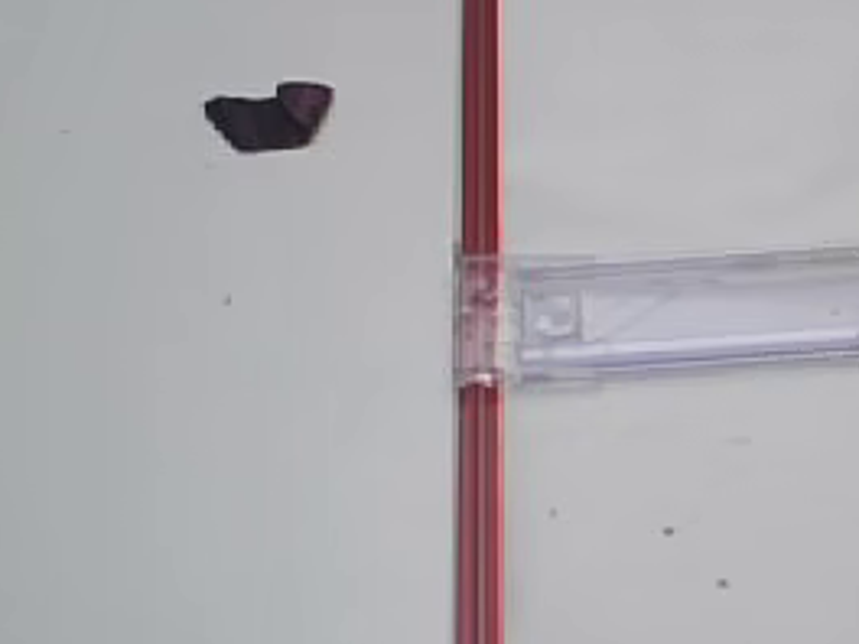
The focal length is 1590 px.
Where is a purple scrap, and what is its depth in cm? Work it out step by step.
Pixel: (274, 115)
Edge pixels: (213, 123), (330, 113)
Apparent span = sqrt((330 - 213)^2 + (123 - 113)^2) = 117 px
True span: about 3.0 cm
Depth = focal length * true span / apparent span = 1590 * 3.0 / 117 = 40.8 cm
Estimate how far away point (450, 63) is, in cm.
42.2
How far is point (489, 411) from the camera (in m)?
0.366
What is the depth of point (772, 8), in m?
0.434
